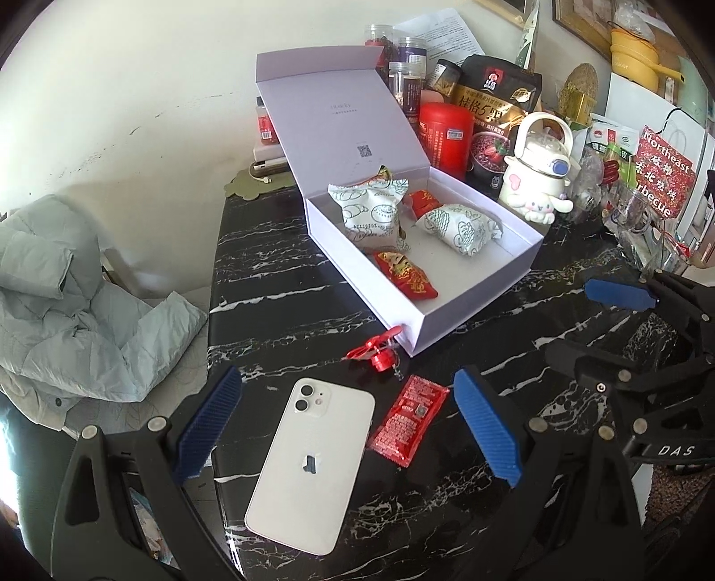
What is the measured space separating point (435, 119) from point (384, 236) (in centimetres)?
26.3

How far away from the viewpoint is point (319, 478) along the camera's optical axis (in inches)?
6.61

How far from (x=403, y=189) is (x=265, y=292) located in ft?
0.648

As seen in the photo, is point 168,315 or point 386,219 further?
point 168,315

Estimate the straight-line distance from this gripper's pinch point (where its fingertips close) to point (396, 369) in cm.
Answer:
11.7

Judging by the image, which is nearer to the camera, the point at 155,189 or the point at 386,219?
the point at 386,219

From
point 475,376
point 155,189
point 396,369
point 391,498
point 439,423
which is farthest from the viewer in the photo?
point 155,189

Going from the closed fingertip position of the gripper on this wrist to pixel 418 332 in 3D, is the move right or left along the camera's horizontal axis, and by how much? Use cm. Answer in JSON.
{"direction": "right", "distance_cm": 5.8}

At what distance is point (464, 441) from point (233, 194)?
53.6 centimetres

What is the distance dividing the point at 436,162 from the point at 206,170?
495mm

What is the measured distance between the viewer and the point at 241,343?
0.855ft

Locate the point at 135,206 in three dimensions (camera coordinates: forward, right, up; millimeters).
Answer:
(516, -540, 201)

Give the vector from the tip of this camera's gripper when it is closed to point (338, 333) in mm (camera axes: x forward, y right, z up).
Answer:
(137, -10, -12)

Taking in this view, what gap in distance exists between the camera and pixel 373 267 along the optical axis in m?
0.244

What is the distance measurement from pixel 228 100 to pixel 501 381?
65.8cm

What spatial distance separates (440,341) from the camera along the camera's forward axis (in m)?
0.257

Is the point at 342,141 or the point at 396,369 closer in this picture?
the point at 396,369

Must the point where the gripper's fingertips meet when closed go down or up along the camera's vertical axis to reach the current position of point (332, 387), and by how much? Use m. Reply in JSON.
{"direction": "down", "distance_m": 0.050}

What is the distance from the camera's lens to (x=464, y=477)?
0.166m

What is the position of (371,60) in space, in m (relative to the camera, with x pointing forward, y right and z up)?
(0.367, 0.039, 0.403)

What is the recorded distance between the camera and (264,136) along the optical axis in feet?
1.555

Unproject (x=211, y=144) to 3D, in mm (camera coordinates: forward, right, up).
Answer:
(493, -304, 314)

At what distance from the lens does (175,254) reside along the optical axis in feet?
2.150

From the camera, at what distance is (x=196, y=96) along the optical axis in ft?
1.328

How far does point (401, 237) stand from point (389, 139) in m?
0.168

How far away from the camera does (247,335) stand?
267 millimetres

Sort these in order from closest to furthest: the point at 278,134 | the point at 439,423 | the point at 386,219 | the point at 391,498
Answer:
the point at 391,498, the point at 439,423, the point at 386,219, the point at 278,134
